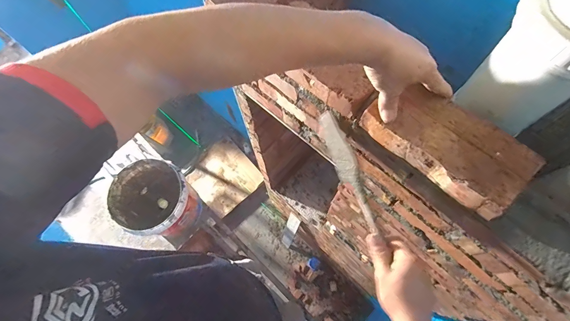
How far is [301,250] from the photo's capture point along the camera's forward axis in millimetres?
2151

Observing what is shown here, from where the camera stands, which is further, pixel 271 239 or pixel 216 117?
pixel 216 117

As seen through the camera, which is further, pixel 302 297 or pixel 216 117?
pixel 216 117

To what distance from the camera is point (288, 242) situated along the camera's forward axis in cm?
216.9

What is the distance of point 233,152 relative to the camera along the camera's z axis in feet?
8.269

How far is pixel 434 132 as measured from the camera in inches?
16.10

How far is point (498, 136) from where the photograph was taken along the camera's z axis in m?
0.404

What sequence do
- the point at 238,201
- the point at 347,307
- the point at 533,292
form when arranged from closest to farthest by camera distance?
the point at 533,292 < the point at 347,307 < the point at 238,201

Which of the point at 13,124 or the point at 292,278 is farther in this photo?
the point at 292,278

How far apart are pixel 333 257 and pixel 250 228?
31.26 inches

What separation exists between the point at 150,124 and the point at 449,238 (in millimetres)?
2047

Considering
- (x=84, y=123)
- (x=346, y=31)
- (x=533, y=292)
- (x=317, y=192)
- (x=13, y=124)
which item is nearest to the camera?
(x=13, y=124)

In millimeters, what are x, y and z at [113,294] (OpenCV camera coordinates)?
(-141, 110, 250)

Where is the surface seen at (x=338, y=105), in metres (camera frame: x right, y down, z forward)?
(0.082, -0.083, 0.464)

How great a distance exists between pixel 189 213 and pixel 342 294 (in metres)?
1.206

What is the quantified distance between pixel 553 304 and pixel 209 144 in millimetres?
2328

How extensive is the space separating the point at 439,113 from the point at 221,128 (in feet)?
7.265

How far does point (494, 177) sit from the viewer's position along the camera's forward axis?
0.379 metres

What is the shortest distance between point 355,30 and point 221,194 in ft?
6.992

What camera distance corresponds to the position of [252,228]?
225.5 cm

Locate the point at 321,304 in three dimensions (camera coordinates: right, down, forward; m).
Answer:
(0.247, 0.973, 2.062)

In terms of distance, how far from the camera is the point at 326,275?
6.817ft

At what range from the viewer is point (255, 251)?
2.252 m
